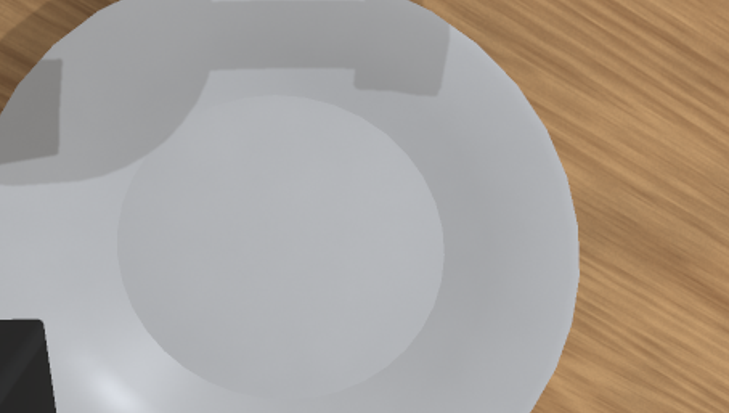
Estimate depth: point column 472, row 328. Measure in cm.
31.8 cm
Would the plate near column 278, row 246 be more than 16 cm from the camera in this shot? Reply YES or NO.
YES
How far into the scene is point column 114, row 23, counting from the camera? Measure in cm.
28.0 cm
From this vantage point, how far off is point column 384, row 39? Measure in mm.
284 mm
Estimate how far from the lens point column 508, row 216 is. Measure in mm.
303 mm
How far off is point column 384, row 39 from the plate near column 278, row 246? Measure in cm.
7.2 cm
